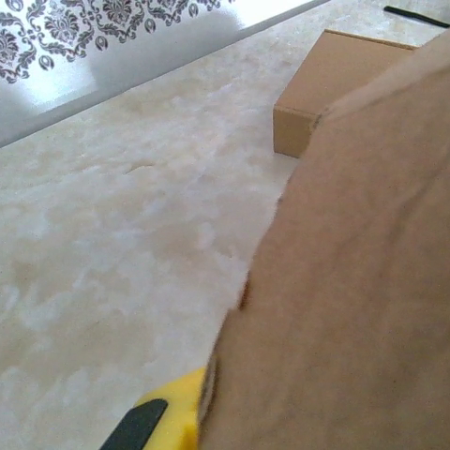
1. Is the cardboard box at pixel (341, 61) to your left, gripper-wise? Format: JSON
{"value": false}
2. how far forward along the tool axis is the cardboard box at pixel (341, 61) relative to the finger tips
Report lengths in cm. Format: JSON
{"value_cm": 32.7}
